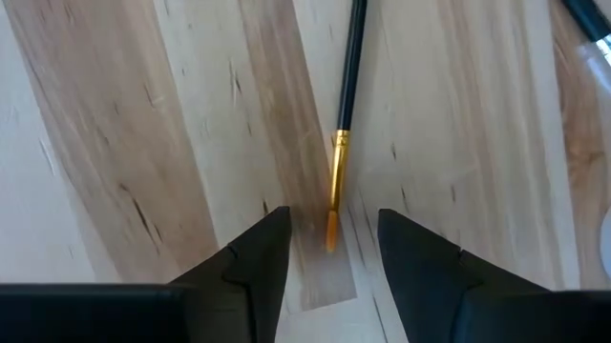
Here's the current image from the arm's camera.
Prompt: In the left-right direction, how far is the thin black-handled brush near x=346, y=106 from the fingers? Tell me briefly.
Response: I'd say 0.2 centimetres right.

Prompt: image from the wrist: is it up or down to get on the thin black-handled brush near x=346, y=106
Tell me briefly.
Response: Move the hand up.

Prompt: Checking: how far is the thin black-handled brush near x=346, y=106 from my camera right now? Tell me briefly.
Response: The depth is 9.9 centimetres.

